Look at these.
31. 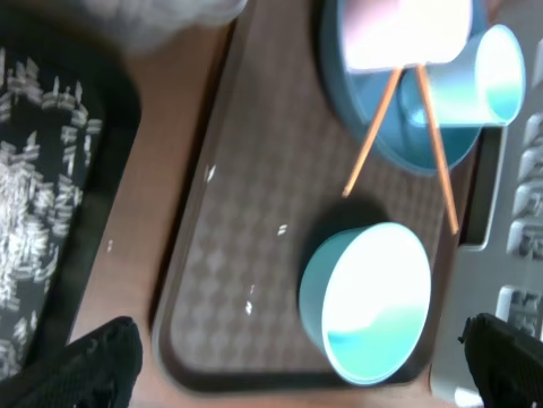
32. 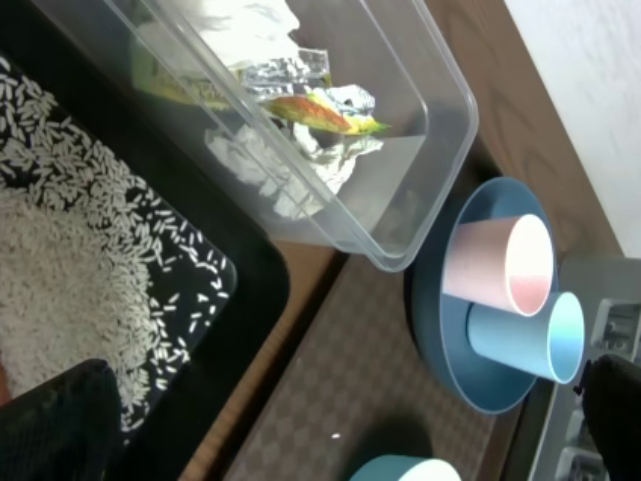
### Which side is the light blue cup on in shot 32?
Right.

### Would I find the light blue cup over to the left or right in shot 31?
Right.

